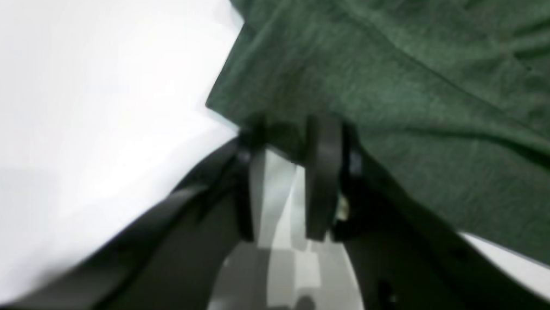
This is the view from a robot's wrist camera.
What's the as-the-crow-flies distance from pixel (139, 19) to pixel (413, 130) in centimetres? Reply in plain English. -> Close to 12.9 centimeters.
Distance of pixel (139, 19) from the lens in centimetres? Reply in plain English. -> Roughly 12.1 centimeters.
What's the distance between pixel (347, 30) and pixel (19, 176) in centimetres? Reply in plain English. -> Somewhere around 14.2 centimeters.
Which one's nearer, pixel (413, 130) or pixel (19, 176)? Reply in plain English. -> The closer one is pixel (19, 176).
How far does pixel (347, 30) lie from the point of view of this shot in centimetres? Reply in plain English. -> Somewhere near 13.2 centimeters.
